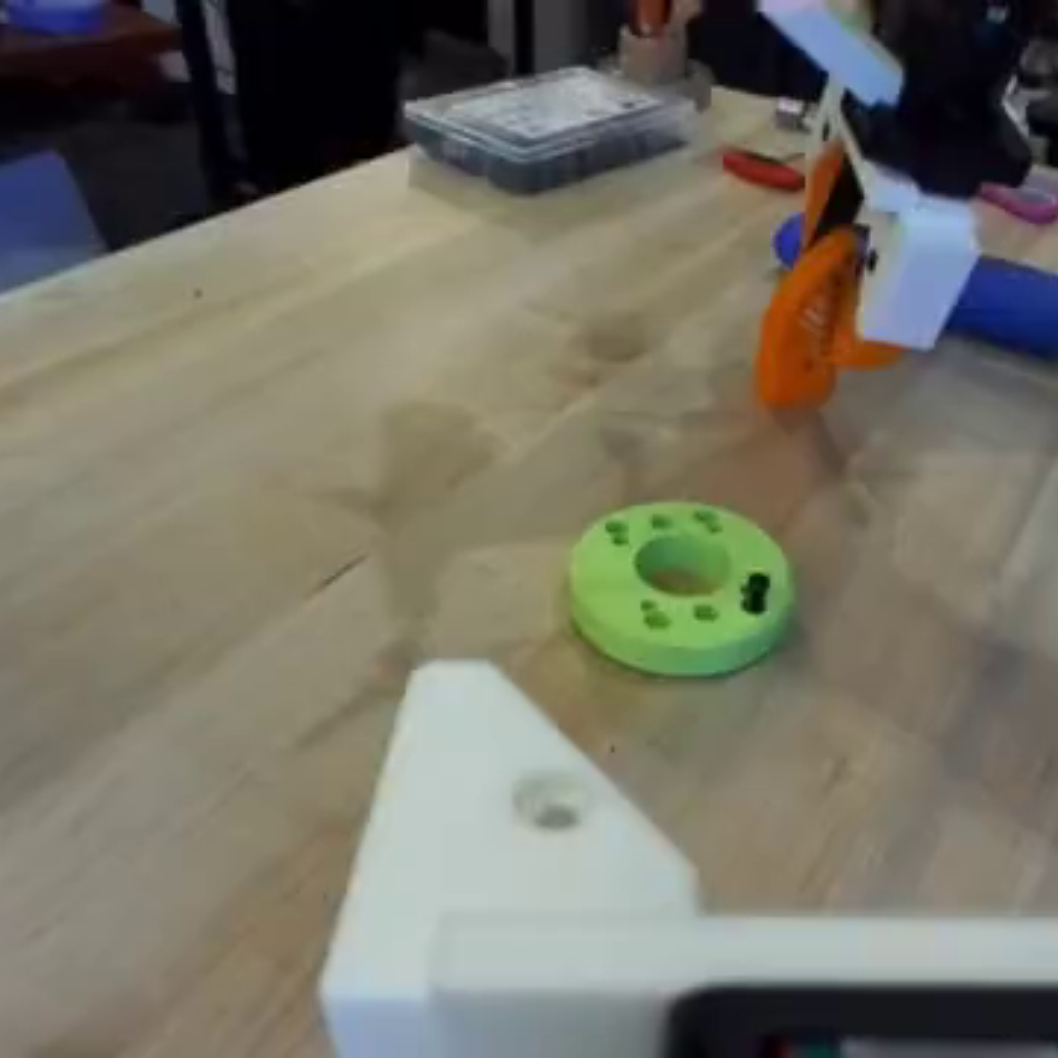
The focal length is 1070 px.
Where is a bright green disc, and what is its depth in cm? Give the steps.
Position in the image: (683, 592)
Edges: (568, 589), (792, 589)
Span in pixels = 792 - 568 = 224 px
Actual span ~ 8.6 cm
Distance from the camera = focal length * actual span / span in pixels = 1070 * 8.6 / 224 = 41.1 cm
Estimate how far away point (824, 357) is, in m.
0.555
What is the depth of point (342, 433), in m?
0.508
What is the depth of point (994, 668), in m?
0.419
